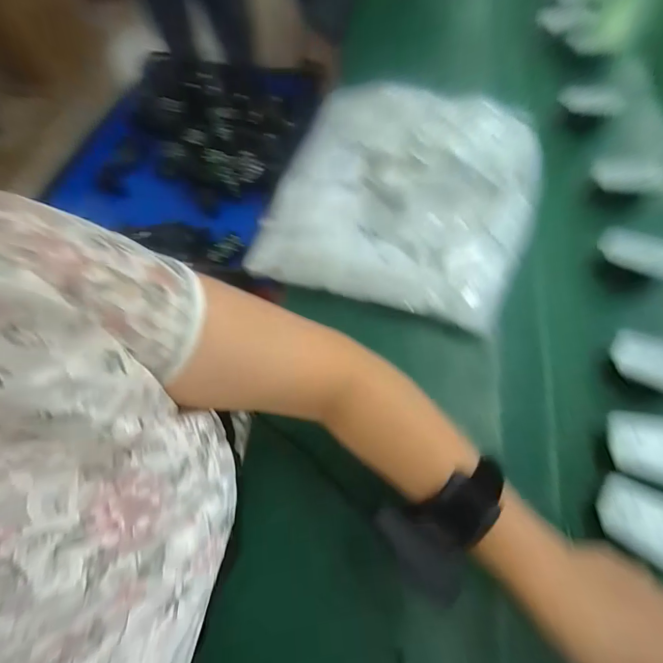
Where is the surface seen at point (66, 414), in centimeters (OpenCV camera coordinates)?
(-10.1, 3.1, 13.4)

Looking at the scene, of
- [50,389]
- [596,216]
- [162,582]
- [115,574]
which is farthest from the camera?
[596,216]

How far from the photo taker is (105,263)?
163 millimetres

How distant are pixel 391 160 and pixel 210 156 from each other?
49.4 cm

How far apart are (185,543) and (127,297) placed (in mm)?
136

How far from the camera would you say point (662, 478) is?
0.292m

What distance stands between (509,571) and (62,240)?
309 millimetres

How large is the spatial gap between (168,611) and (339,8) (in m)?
1.561

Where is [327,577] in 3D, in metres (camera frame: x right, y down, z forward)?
(-0.005, 0.257, 0.369)

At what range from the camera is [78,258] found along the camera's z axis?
154mm

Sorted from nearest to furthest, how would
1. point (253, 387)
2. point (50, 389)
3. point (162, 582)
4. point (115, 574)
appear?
point (50, 389)
point (115, 574)
point (162, 582)
point (253, 387)

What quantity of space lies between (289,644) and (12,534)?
295 mm

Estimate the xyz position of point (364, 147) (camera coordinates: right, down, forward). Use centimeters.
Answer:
(4.2, -23.1, 44.2)

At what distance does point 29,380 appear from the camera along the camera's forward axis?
12.6cm

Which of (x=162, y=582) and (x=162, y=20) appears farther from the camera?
(x=162, y=20)

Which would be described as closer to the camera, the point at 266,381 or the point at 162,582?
the point at 162,582

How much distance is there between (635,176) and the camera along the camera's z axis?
1.384 ft

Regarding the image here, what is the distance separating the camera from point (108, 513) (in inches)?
6.19

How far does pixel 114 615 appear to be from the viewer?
17.0cm

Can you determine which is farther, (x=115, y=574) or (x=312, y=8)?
(x=312, y=8)

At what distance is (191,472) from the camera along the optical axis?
0.183 metres

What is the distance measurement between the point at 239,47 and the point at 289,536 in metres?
1.680

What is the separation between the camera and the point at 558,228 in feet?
1.374
